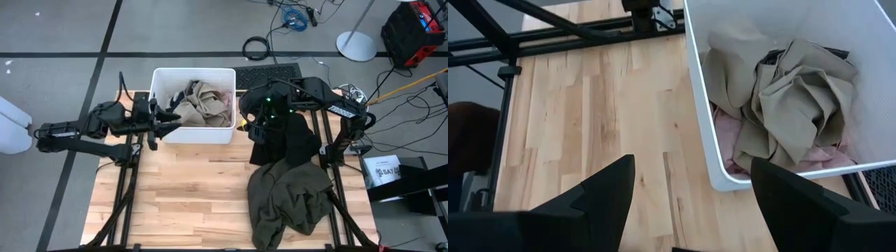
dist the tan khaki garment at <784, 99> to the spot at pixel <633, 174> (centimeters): 31.3
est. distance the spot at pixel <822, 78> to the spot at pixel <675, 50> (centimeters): 36.5
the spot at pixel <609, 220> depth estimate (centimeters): 7.3
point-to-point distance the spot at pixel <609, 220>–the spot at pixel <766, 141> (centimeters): 34.4
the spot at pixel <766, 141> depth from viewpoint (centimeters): 37.0
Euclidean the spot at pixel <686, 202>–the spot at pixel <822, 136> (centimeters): 27.5
